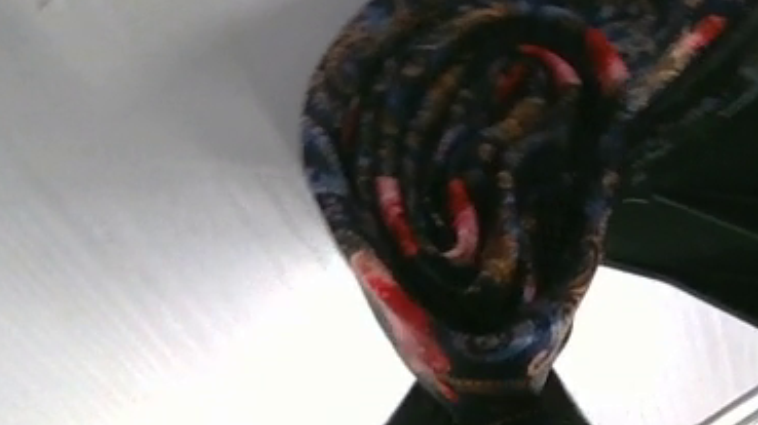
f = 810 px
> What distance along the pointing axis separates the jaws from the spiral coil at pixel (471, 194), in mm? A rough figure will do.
Around 11 millimetres
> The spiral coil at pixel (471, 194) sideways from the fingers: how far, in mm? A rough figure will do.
Left 1 millimetre
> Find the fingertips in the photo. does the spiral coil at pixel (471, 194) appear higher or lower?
Higher
